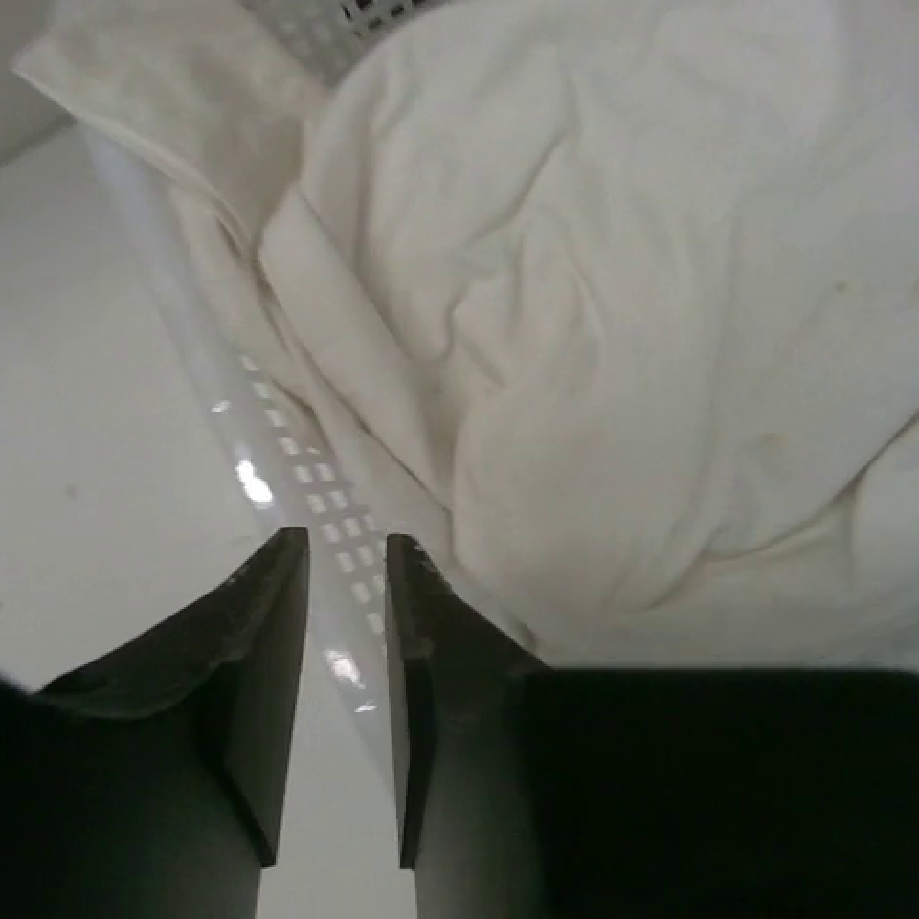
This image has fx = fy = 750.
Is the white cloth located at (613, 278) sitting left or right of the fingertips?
right
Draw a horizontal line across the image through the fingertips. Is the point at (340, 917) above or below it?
below
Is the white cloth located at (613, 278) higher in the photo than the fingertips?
yes
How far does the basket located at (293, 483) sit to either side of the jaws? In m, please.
0.021 metres left
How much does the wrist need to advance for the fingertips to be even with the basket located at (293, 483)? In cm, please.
7.4 centimetres
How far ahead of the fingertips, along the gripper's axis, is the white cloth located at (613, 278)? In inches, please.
4.8 inches
